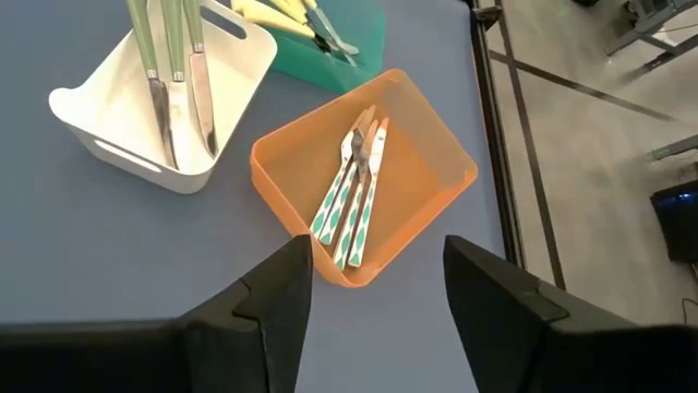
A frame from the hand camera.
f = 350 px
Operator: How far is point (670, 141) from me, looking through this camera? Tell me briefly.
Robot: Looks like 2701 mm.
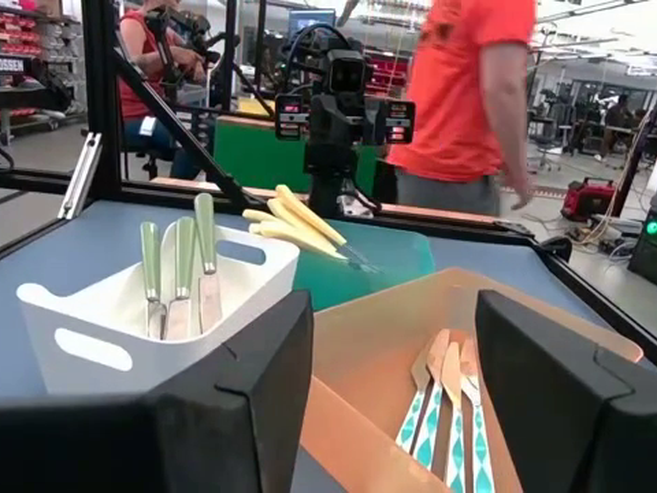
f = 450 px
Operator: How far is point (288, 237) from me, looking through this camera? Tell me briefly.
Robot: Looks like 449 mm.
